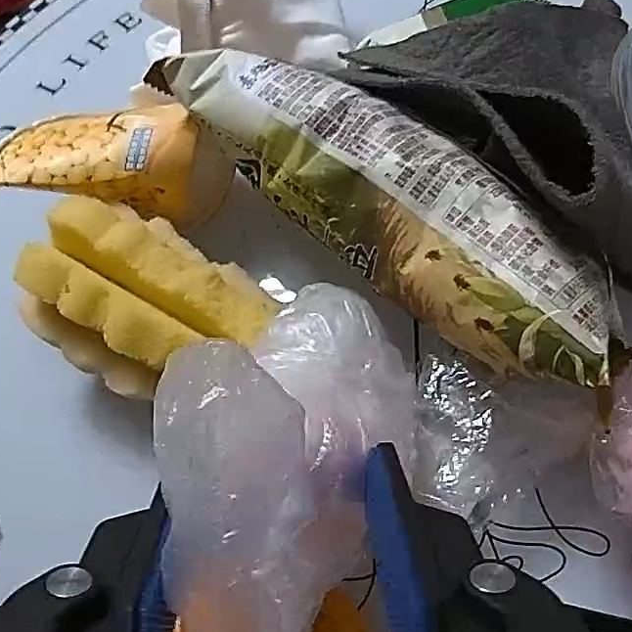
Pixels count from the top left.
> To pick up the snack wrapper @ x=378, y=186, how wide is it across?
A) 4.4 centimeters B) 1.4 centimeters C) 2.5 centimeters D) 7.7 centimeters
A)
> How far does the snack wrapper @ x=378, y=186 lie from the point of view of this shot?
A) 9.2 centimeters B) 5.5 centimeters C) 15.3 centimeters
C)
